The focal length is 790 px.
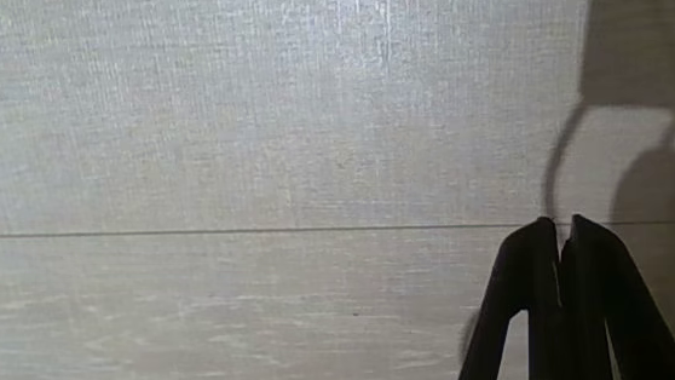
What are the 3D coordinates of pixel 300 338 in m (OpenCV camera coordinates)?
(-0.021, 0.089, 0.486)

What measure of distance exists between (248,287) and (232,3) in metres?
0.160

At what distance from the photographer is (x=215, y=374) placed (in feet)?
1.663

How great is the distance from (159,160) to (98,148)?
1.32 inches

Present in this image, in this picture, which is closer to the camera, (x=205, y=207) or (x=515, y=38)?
(x=515, y=38)

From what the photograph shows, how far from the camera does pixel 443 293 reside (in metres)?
0.457

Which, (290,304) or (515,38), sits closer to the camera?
(515,38)

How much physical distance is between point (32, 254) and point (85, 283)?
3.4 centimetres

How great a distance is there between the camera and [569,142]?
1.362 ft

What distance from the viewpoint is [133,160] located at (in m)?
0.471

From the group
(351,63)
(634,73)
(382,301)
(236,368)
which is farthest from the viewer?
(236,368)

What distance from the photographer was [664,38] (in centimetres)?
38.9

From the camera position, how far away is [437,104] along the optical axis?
1.392 ft

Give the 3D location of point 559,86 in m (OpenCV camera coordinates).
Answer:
(0.116, -0.055, 0.408)

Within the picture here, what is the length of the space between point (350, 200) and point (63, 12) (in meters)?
0.174

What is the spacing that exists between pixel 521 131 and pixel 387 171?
3.02 inches

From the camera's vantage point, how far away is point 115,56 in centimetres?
45.4

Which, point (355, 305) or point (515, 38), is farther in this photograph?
point (355, 305)

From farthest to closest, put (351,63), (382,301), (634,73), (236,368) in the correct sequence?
(236,368) > (382,301) > (351,63) > (634,73)

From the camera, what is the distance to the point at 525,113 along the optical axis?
1.364ft

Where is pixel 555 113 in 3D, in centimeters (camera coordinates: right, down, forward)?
(11.6, -4.2, 41.2)

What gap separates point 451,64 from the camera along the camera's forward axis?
41.7 cm

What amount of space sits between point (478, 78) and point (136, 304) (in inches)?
9.72
